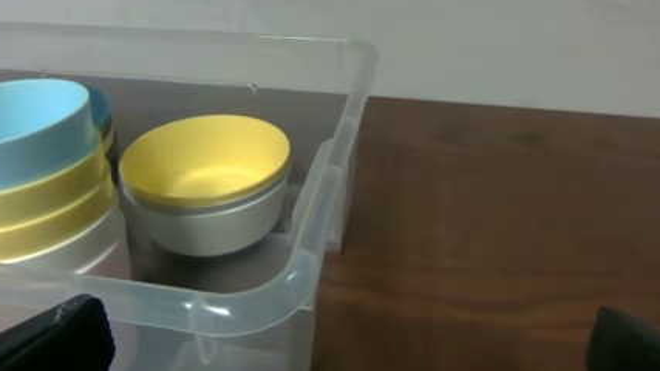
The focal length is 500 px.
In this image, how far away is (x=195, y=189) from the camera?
0.397 meters

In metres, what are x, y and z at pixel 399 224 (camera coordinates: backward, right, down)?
(-0.404, 0.056, 0.031)

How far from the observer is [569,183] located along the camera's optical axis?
0.448 m

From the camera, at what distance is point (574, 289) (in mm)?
339

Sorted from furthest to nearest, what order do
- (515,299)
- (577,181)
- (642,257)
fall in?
(577,181) > (642,257) > (515,299)

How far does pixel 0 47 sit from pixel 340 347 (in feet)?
1.237

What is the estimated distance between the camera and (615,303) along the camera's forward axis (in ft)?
1.076

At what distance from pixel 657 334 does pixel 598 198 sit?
1.286 ft

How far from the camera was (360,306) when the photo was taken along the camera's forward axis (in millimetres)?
332

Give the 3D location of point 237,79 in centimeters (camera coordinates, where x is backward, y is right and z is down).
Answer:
(-39.8, -7.4, -8.5)

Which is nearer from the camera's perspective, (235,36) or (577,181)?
(235,36)

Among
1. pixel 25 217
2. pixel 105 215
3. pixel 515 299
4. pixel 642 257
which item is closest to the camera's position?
pixel 25 217

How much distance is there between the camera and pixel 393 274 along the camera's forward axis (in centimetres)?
35.6

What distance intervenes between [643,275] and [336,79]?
263 mm

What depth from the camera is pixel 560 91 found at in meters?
0.559

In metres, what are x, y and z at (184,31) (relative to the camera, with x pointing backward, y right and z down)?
(-0.390, -0.114, -0.121)

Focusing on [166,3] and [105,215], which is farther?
[166,3]

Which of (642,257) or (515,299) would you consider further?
(642,257)

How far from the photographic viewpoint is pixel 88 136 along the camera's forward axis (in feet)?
0.714

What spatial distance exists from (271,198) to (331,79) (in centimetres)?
10.9

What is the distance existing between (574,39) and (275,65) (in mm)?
342

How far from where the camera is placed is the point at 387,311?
1.075ft

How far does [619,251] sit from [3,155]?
15.33 inches
